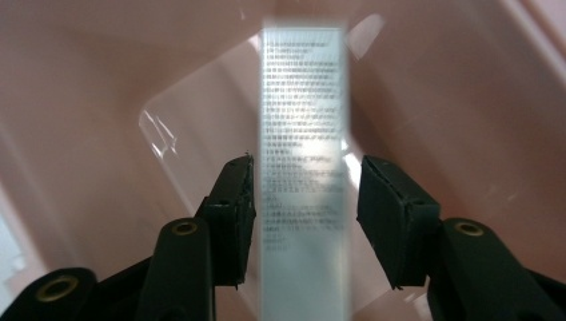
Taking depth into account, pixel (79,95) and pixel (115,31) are 4.0 cm apart.
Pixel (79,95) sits 15.2 cm from the camera.
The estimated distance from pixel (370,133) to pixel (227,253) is 16.2 cm.
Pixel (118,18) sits 13.7 cm from the camera.
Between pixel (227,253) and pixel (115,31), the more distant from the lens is pixel (115,31).
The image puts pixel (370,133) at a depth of 20.8 cm.
